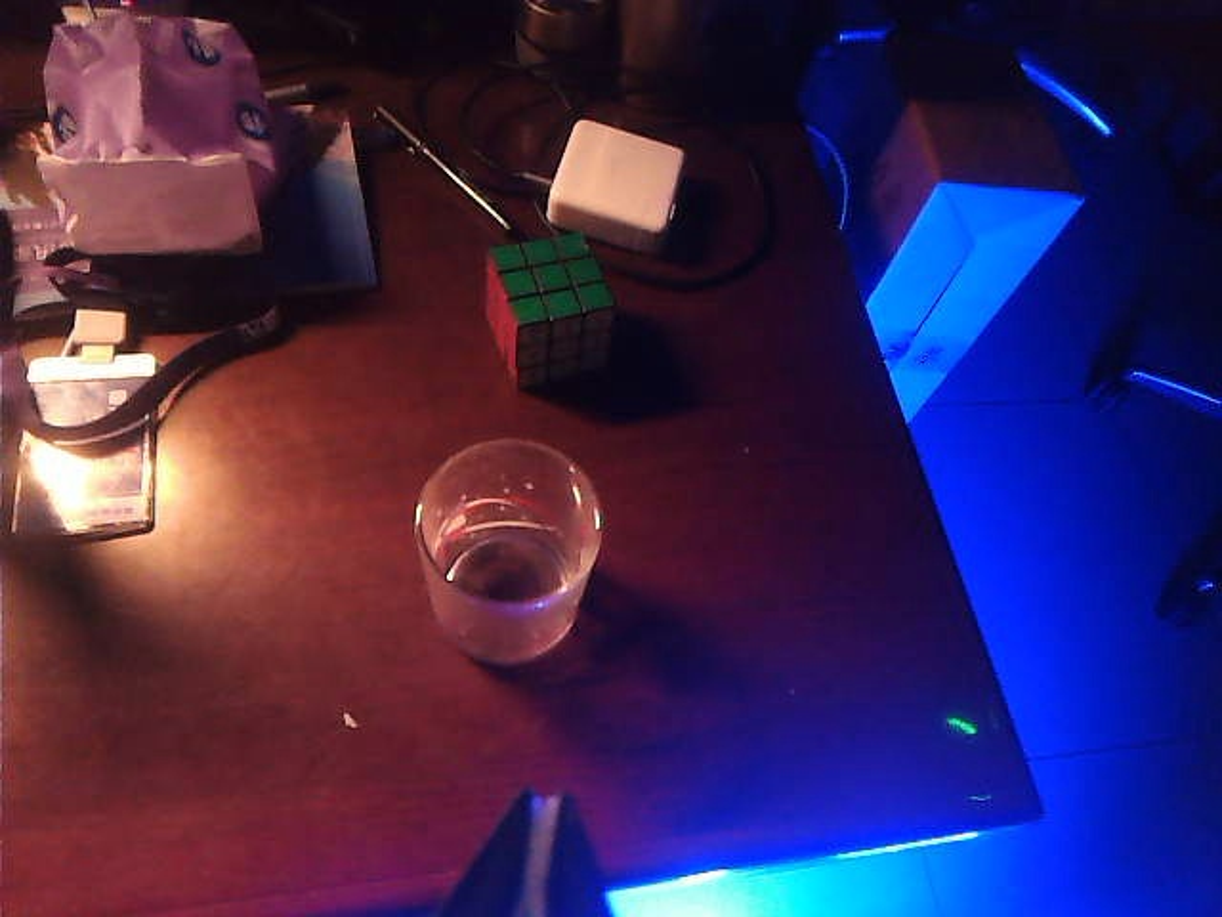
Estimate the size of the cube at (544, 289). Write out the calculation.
Physical span ≈ 7.9 cm
Endpoints: (531, 241), (569, 375)
Apparent span = √((569 − 531)² + (375 − 241)²) = 139 px
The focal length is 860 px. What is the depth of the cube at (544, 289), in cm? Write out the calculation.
Depth = focal length × physical span / apparent span = 860 × 7.9 / 139 = 48.9 cm
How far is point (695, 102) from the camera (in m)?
0.662
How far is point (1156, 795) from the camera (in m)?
1.268
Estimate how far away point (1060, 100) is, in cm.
205.8
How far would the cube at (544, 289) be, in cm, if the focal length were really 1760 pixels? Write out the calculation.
Depth = focal length × physical span / apparent span = 1760 × 7.9 / 139 = 100.0 cm
